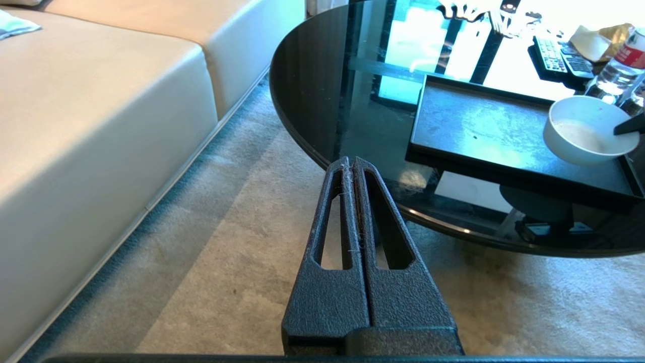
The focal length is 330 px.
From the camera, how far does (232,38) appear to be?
3.348ft

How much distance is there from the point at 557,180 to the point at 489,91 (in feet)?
0.86

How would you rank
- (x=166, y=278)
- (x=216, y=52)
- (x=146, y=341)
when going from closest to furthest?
1. (x=146, y=341)
2. (x=166, y=278)
3. (x=216, y=52)

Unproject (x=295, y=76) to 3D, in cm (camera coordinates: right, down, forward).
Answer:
(-5.9, -24.5, 71.4)

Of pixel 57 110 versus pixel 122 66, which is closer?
pixel 57 110

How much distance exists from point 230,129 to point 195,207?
1.309 feet

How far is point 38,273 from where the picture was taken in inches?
22.48

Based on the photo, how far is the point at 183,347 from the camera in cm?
73.8

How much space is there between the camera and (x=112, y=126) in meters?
0.64

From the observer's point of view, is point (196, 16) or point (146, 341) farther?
point (196, 16)

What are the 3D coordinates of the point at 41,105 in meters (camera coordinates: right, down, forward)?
(-0.546, -0.162, 0.633)

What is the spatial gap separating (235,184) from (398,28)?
2.273 feet

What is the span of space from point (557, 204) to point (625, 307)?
627mm

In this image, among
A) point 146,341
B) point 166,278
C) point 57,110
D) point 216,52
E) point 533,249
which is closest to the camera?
point 533,249

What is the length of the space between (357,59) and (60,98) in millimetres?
633

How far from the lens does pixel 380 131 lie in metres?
0.60

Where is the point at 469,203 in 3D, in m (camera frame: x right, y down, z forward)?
(0.221, 0.022, 0.491)

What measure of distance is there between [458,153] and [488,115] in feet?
0.52

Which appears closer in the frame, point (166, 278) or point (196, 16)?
point (166, 278)

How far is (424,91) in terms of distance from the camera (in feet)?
2.23

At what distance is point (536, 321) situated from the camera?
2.680 ft

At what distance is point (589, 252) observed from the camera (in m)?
0.44

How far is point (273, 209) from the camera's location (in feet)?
3.40
